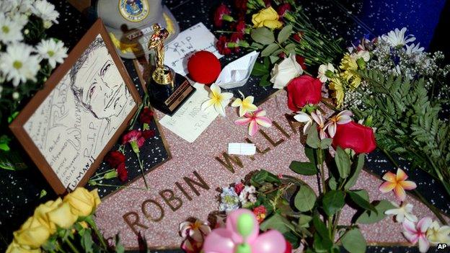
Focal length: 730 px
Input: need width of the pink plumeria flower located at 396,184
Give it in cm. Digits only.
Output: 5.2
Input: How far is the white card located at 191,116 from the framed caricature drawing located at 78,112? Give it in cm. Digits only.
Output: 21.6
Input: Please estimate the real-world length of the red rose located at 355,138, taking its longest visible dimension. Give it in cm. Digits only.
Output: 6.4
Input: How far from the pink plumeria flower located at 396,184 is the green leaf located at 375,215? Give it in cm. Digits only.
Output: 7.6
